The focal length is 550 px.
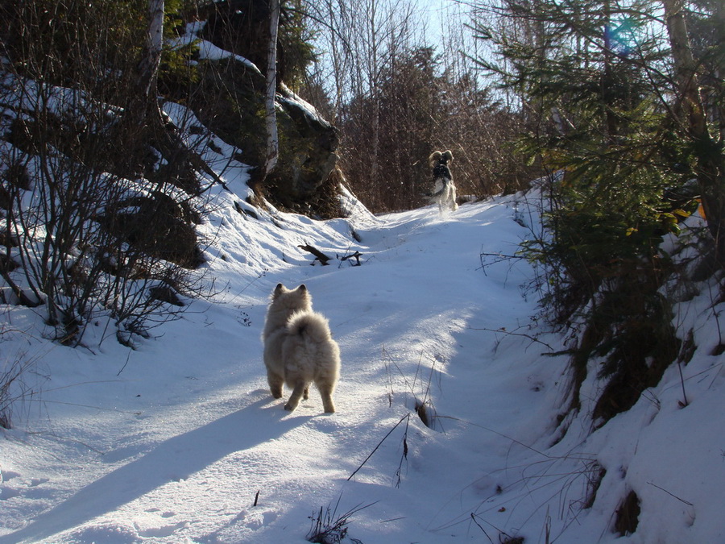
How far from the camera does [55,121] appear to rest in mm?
5215

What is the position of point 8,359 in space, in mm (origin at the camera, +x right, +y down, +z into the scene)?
(-3038, 746, 4695)

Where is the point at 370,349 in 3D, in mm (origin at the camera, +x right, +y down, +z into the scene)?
(104, 955, 6758)

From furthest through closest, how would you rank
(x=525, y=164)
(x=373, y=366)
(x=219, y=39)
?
1. (x=219, y=39)
2. (x=373, y=366)
3. (x=525, y=164)

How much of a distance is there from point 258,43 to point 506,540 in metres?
15.4

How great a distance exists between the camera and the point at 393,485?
3773 mm

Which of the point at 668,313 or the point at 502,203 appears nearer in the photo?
the point at 668,313

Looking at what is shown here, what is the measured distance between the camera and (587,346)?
461 cm

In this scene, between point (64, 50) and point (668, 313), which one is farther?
point (64, 50)

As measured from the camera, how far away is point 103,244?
18.5 ft

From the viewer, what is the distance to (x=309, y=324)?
15.9 ft

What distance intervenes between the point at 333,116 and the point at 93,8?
24792 mm

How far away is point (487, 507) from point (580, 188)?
266 centimetres

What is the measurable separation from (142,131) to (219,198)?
6413 mm

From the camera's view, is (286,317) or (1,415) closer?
(1,415)

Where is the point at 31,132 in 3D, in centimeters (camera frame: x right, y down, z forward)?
(-316, -133, 521)

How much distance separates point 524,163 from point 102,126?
13.3ft

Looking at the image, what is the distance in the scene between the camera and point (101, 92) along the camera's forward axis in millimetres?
5305

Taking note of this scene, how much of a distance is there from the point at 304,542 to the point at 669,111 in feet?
11.4

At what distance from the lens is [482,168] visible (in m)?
19.7

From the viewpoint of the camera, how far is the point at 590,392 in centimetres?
421

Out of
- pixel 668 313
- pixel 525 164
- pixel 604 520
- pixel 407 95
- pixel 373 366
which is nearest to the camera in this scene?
pixel 604 520

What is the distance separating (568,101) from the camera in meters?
4.63
